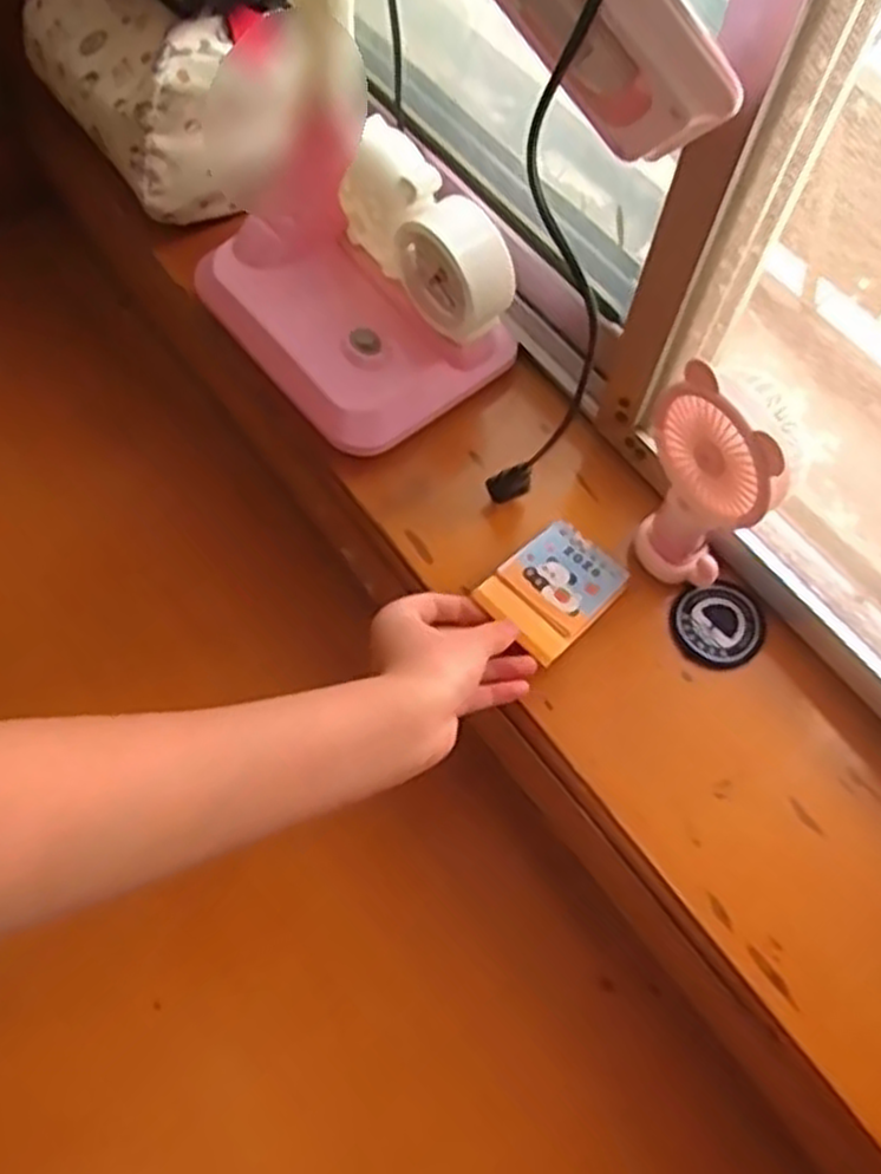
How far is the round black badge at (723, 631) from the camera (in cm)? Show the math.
Endpoints: (669, 626), (766, 626)
Actual size ≈ 6.2 cm
Size in the image = 766 - 669 = 97 px
Focal length ≈ 910 px
Distance from the camera = focal length · actual size / size in the image = 910 · 6.2 / 97 = 58.2 cm
